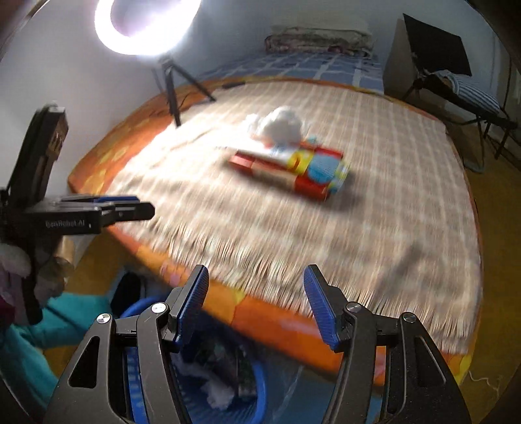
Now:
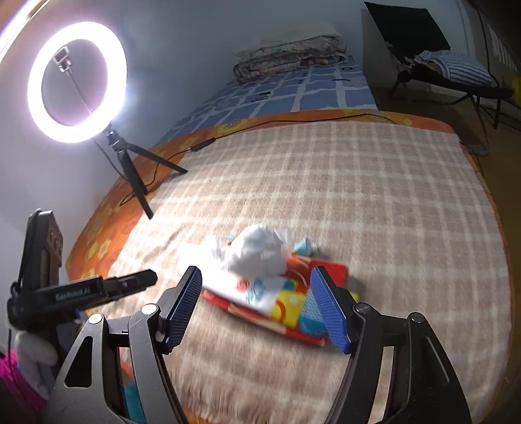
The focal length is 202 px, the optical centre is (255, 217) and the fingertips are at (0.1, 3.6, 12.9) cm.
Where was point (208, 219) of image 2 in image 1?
[236, 126]
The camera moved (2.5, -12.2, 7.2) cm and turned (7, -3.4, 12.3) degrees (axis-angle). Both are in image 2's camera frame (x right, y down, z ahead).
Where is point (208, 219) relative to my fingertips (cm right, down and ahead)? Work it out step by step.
Match in image 1: (236, 126)
Lens distortion: too large to triangulate
Estimated depth ≈ 30.3 cm
Right of the camera ≈ -7.2 cm
Down from the camera ≈ 0.4 cm
Offset = (right, down, depth) − fingertips = (-7.2, 0.4, 30.3) − (0.1, 3.6, 12.9) = (-7.3, -3.2, 17.4) cm
Between the fingers? no
